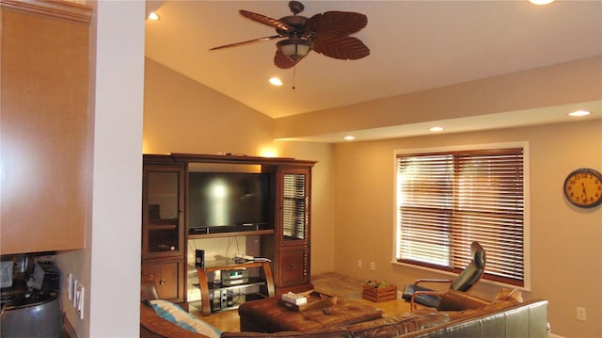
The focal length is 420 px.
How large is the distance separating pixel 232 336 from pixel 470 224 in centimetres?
379

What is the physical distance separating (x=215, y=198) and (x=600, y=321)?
4336 mm

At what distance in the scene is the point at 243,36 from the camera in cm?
407

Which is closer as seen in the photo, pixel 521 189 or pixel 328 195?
pixel 521 189

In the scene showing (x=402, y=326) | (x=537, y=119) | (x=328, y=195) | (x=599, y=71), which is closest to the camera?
(x=402, y=326)

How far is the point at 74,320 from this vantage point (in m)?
1.75

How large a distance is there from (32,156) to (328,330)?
68.6 inches

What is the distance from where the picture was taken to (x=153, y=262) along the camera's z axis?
4777 mm

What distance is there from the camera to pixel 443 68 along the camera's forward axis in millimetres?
3756

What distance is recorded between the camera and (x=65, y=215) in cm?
152

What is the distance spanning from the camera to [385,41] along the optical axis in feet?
11.8

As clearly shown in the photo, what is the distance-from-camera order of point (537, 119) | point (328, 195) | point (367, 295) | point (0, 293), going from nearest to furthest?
point (0, 293) < point (537, 119) < point (367, 295) < point (328, 195)

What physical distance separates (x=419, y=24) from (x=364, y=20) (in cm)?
111

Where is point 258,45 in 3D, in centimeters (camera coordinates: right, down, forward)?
(-43, -123, 416)

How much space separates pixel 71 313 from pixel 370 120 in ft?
12.3

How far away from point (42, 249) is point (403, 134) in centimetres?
458

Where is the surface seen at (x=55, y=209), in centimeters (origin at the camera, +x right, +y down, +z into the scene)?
(-89, 15, 152)

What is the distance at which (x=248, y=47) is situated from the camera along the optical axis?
13.9 ft

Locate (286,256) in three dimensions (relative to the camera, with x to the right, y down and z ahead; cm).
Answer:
(-20, 122, 581)

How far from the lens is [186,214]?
5.00 meters

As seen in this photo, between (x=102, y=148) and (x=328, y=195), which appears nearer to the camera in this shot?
(x=102, y=148)

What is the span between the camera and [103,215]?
1476 mm

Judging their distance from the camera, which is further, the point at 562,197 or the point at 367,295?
the point at 367,295
